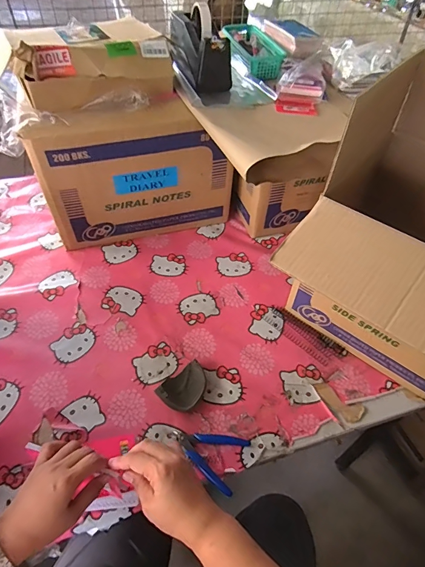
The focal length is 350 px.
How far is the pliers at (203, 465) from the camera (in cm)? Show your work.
Opposite edges: (176, 432), (231, 496)
True size across the line of sight ≈ 13.5 cm
Apparent size = √((231 - 176)² + (496 - 432)²) = 84 px
Distance from the camera = focal length × true size / apparent size = 350 × 13.5 / 84 = 56.2 cm
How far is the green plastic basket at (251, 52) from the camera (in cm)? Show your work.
Opposite edges: (223, 26), (278, 76)
True size across the line of sight ≈ 17.3 cm
Apparent size = √((278 - 223)² + (76 - 26)²) = 74 px
Distance from the camera = focal length × true size / apparent size = 350 × 17.3 / 74 = 81.8 cm
